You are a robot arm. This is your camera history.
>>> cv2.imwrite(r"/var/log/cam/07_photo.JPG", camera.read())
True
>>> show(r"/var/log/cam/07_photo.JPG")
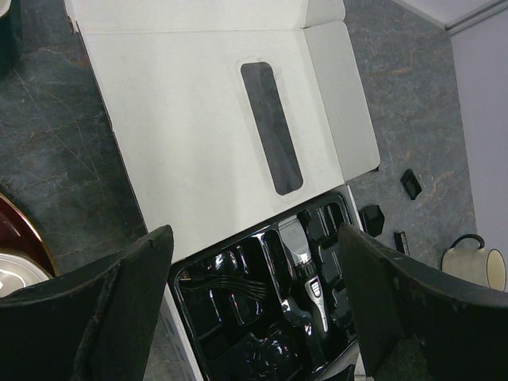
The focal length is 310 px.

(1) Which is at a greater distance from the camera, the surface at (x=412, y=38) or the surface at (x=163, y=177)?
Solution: surface at (x=412, y=38)
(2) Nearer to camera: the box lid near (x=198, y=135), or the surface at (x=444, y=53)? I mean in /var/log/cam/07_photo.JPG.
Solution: box lid near (x=198, y=135)
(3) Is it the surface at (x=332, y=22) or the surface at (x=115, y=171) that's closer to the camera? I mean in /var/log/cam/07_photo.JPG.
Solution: surface at (x=115, y=171)
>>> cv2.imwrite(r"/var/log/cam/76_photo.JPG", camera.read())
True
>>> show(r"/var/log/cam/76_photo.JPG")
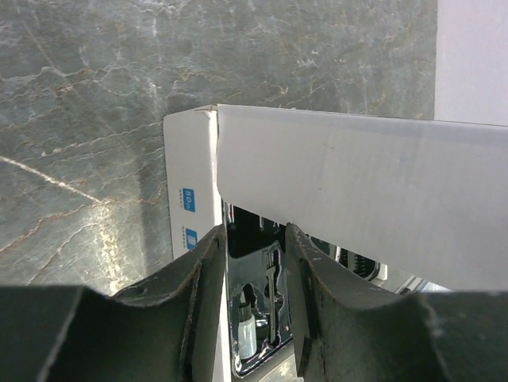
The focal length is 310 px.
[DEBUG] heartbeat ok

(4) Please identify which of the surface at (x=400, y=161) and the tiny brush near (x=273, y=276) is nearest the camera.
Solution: surface at (x=400, y=161)
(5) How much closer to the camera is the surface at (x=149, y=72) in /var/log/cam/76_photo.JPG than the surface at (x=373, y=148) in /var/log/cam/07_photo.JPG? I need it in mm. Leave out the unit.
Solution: 159
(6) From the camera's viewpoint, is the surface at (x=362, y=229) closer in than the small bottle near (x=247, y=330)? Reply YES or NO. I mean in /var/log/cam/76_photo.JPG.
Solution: YES
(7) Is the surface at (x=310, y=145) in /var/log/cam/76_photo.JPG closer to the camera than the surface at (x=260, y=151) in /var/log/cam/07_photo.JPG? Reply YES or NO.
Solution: YES
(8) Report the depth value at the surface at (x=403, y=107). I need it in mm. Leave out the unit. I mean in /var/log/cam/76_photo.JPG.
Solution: 552
